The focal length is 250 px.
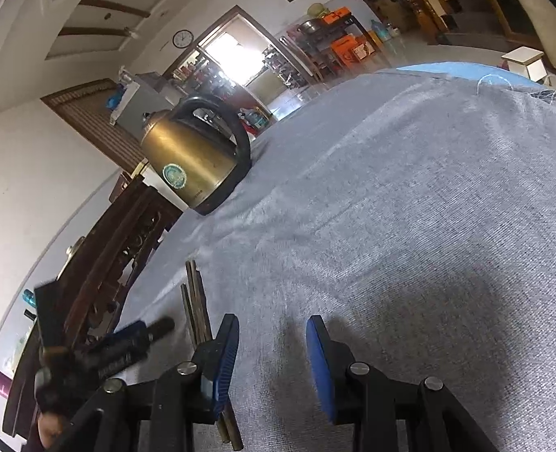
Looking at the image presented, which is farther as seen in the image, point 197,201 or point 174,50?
point 174,50

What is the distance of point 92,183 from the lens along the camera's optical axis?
5.937 feet

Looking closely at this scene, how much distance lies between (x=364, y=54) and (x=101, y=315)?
13.922 feet

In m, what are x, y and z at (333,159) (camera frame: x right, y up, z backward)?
(0.061, 0.074, -0.266)

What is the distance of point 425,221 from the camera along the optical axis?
137 millimetres

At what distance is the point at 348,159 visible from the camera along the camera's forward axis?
0.246 m

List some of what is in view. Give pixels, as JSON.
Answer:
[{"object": "chopsticks", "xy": [196, 302]}]

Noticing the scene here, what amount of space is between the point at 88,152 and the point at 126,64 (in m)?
2.598

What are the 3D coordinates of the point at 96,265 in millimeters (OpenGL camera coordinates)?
(-512, -96, -569)

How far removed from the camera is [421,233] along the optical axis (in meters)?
0.135

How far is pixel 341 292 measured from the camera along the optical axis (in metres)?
0.150

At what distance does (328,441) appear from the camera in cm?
8.8

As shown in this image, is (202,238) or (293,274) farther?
(202,238)

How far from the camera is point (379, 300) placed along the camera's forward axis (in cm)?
12.8

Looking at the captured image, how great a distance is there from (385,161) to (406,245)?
9.5cm

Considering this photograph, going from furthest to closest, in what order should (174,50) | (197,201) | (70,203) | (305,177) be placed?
(174,50) > (70,203) > (197,201) > (305,177)

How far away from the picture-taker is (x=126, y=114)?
2.425m

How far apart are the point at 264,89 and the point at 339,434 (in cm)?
509.8
